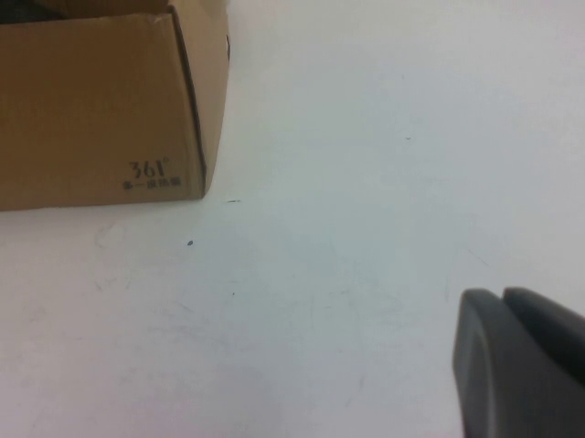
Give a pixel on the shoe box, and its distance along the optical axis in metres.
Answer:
(92,109), 0.315 metres

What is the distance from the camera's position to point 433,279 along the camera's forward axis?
304 mm

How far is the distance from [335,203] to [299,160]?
58 mm

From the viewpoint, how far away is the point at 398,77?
1.631 ft

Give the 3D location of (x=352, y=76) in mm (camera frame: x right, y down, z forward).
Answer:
(62, -136, 503)

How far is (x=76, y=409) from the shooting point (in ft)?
0.832

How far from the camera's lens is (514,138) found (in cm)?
41.0

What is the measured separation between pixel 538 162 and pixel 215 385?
27.1cm

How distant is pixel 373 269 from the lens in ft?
1.025

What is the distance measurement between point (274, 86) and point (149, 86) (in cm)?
20.6

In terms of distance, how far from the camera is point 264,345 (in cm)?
27.5

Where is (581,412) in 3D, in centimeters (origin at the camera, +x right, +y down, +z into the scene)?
(4.1, 2.6, 7.7)

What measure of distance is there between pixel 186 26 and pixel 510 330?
0.262 m

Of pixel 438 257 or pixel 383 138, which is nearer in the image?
pixel 438 257

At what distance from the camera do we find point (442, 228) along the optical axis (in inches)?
13.23

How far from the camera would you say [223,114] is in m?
0.454

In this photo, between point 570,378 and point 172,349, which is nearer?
point 570,378

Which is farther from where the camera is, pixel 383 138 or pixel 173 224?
pixel 383 138
